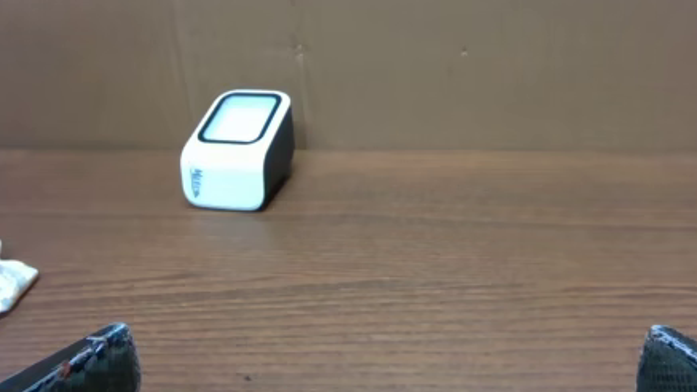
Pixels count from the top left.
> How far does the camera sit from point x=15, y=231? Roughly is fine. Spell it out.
fifty-two centimetres
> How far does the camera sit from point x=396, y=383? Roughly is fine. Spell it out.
thirty-two centimetres
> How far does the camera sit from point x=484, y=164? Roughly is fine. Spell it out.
fifty-eight centimetres
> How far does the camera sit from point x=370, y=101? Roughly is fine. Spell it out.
sixty-one centimetres
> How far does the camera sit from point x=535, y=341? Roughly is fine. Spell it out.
thirty-four centimetres
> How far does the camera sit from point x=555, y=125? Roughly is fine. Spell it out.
fifty-nine centimetres
